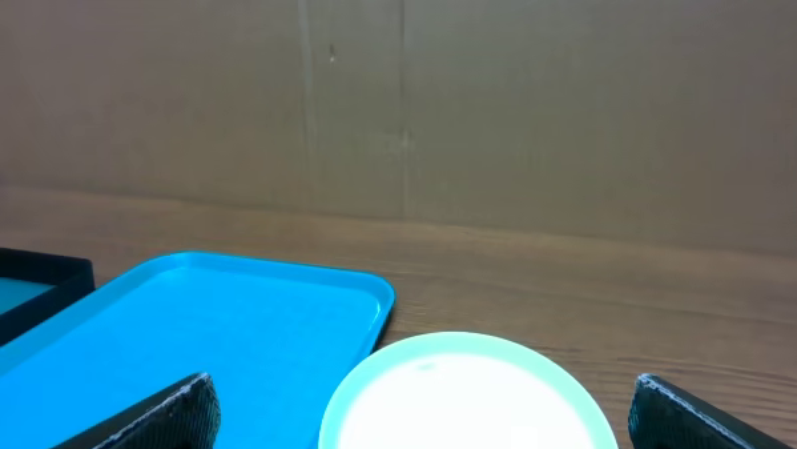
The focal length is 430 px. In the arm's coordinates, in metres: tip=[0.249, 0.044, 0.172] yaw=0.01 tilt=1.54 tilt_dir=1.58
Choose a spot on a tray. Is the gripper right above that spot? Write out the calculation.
Tray: at (201, 319)
Where the gripper would land: below the picture
Error right in the picture ≈ -0.214 m
Error up in the picture ≈ 0.269 m
Picture right, in the arm's axes = (cos(yaw), sin(yaw)) = (cos(0.01), sin(0.01)) = (1.000, 0.010)
Picture up, in the arm's axes = (-sin(yaw), cos(yaw)) = (-0.010, 1.000)
Move = error right × picture right + error up × picture up = -0.214 × (1.000, 0.010) + 0.269 × (-0.010, 1.000) = (-0.217, 0.267) m
Target = tip + move = (0.249, 0.044) + (-0.217, 0.267) = (0.032, 0.311) m
Length of the move = √((-0.217)² + 0.267²) = 0.344 m
Lined up (within 0.02 m)? 0.344 ≥ 0.02, so no
